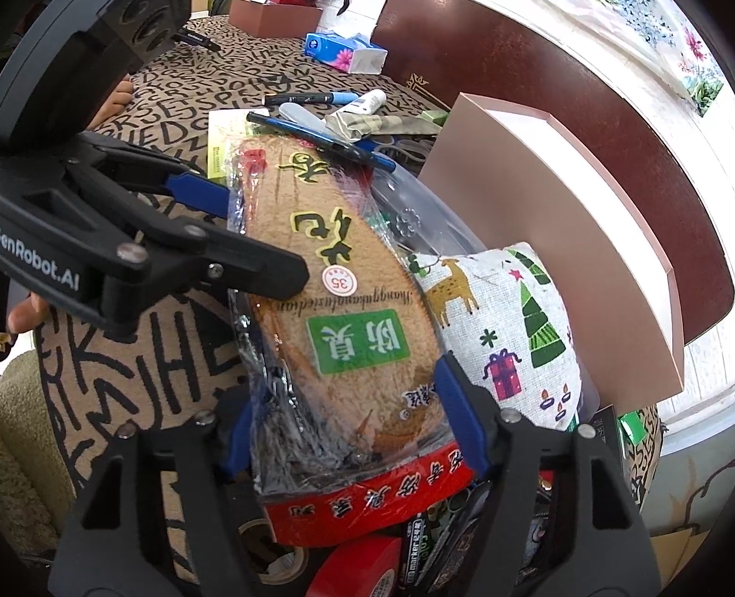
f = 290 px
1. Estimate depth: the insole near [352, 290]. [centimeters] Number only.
11.9
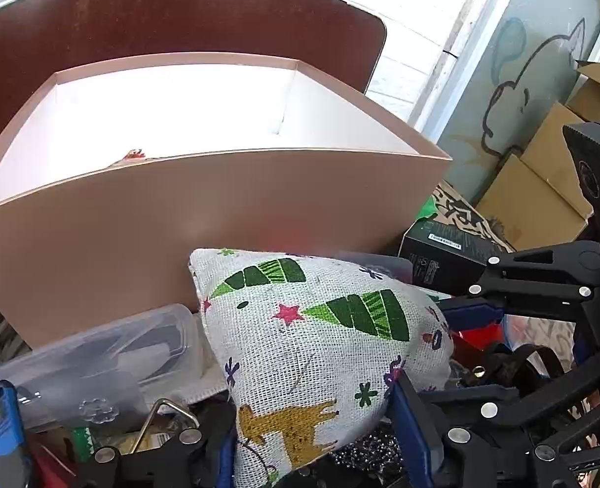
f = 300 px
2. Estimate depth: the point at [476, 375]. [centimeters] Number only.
13.0
